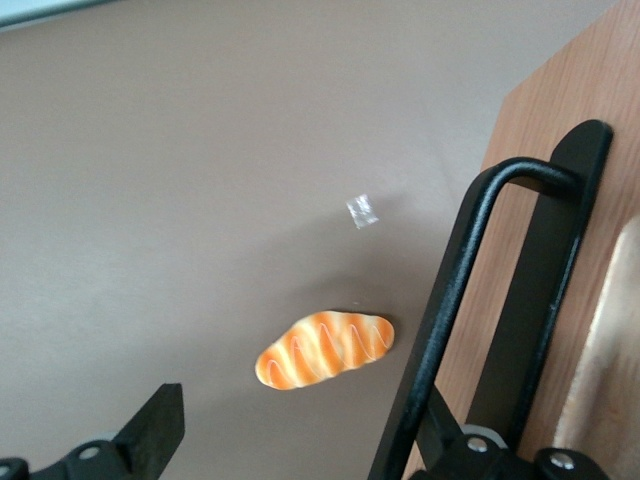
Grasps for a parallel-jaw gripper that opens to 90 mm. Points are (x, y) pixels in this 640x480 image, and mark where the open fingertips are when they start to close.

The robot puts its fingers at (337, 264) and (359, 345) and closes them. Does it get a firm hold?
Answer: No

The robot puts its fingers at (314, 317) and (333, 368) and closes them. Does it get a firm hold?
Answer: No

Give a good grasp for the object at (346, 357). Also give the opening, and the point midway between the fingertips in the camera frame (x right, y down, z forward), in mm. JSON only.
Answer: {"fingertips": [[311, 302], [336, 383]], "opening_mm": 83, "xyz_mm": [1, 95, 380]}

